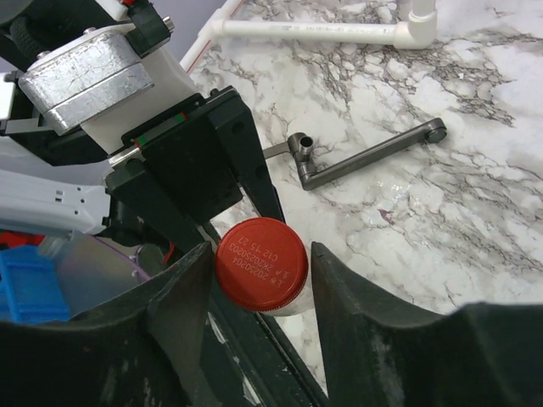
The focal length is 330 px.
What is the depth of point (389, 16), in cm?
48.8
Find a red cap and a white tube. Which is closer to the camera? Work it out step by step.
Red cap: pixel (260, 266), depth ~ 13.5 cm
White tube: pixel (323, 31), depth ~ 49.3 cm
Compare the depths: 13.5 < 49.3
Answer: red cap
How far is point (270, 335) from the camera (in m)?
0.469
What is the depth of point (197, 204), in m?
0.230
